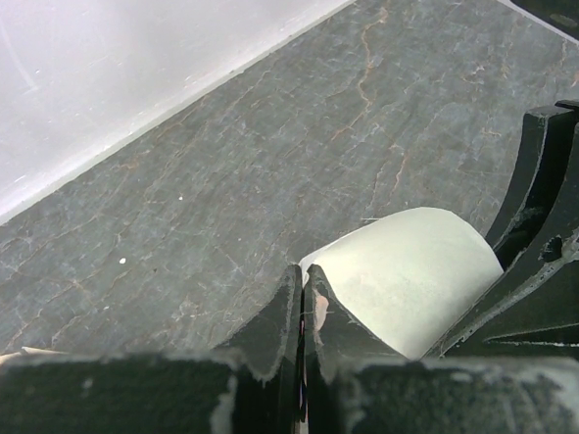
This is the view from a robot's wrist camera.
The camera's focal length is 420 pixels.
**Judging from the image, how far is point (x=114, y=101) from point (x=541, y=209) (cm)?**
Around 52.8 centimeters.

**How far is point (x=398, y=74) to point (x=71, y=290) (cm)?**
The distance is about 48.6 centimeters.

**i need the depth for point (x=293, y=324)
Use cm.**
Maybe 9.3 centimeters.

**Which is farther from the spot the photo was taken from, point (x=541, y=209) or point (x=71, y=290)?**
Point (x=71, y=290) is the farther one.

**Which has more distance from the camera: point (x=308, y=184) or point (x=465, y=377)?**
Point (x=308, y=184) is further.

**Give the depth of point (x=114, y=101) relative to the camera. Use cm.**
55.3 centimeters, roughly.

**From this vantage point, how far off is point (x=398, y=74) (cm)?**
The depth is 56.9 centimeters.

